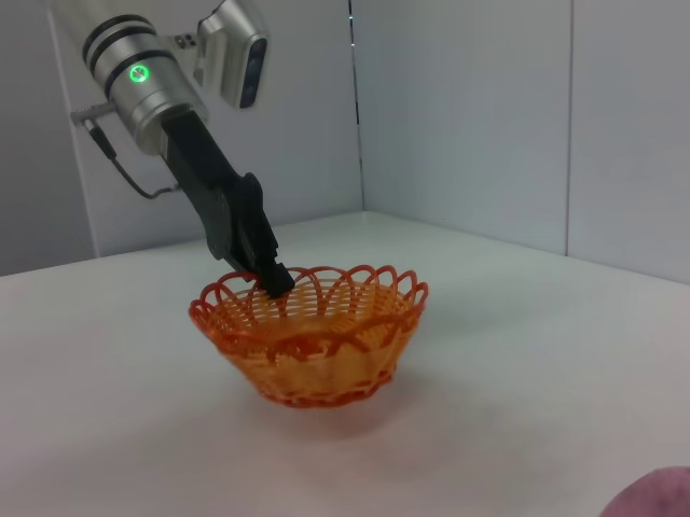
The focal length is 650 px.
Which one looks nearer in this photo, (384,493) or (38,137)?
(384,493)

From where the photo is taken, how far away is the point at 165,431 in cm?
39.0

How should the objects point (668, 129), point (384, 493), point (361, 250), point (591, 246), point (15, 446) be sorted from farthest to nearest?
point (361, 250) > point (591, 246) > point (668, 129) > point (15, 446) > point (384, 493)

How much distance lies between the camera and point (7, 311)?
64.2cm

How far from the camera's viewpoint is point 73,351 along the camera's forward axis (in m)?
0.53

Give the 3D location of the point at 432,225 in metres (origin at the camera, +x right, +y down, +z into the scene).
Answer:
(0.110, -0.047, 0.886)

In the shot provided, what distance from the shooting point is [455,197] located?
83.0cm

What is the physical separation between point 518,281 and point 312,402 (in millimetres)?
319

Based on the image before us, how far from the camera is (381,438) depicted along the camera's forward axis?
36.6 centimetres

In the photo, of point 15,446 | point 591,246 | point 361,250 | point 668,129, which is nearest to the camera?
point 15,446

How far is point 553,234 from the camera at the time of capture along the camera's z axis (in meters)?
0.70

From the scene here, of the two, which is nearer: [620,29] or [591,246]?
[620,29]

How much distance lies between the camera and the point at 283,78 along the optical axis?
931 mm

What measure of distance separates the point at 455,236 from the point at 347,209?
9.93 inches

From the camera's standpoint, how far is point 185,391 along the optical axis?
1.446 feet

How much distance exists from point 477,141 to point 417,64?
0.15 metres

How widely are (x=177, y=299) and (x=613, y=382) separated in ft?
1.33

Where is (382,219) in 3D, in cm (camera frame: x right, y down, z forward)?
(4.4, -6.0, 95.1)

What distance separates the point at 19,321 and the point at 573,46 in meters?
0.58

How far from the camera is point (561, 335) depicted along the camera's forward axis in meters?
0.49

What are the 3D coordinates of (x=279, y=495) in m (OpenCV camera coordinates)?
(-0.035, 0.116, 0.321)

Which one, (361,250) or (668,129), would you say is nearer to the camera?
(668,129)

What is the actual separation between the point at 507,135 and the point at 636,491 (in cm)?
54.3
